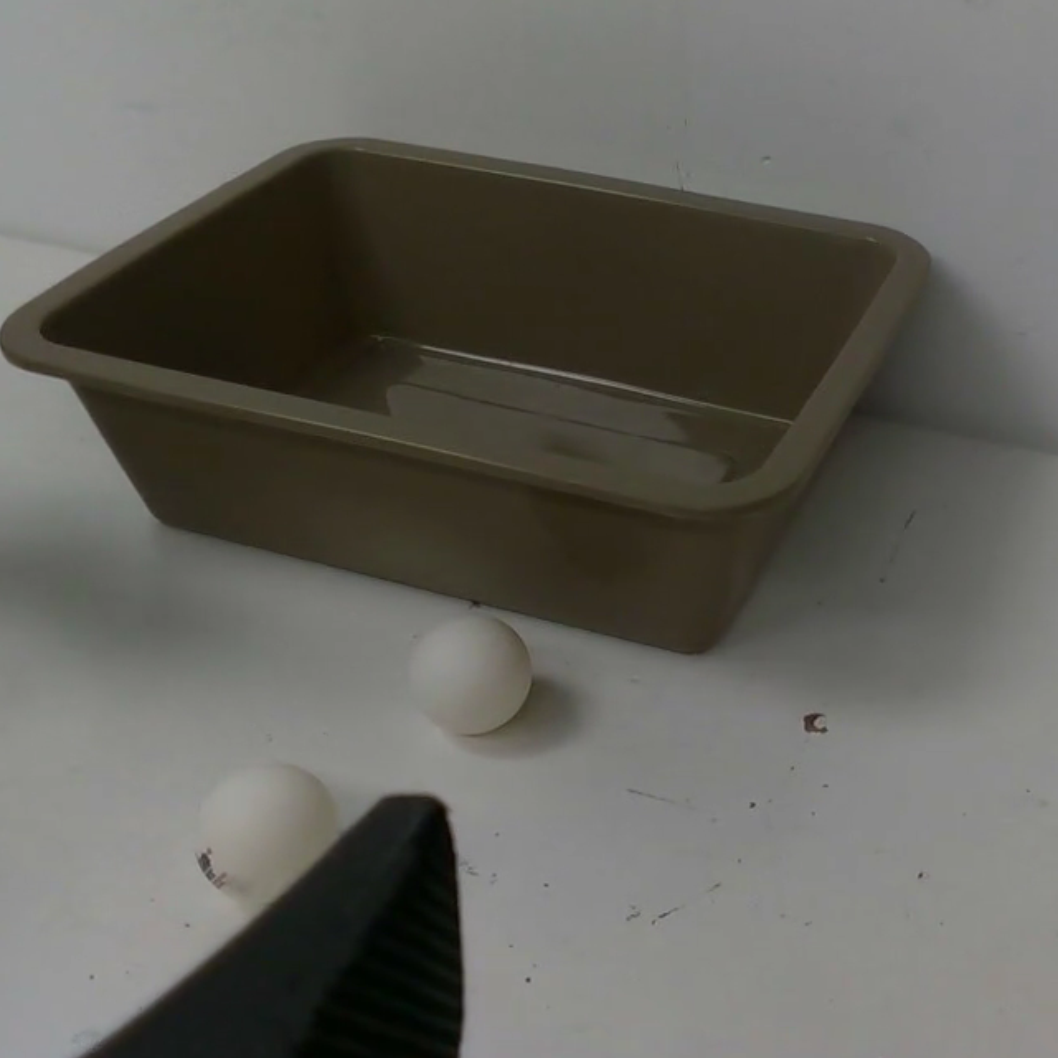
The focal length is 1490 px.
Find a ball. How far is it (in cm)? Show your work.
Pixel: (472, 672)
Edge pixels: (416, 702), (525, 648)
Span in pixels = √((525 - 416)² + (702 - 648)²) = 122 px
Physical span ≈ 4.0 cm
Depth = focal length · physical span / span in pixels = 1490 · 4.0 / 122 = 48.9 cm
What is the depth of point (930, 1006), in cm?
42.7
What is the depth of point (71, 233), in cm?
82.4
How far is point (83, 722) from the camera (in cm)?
51.6
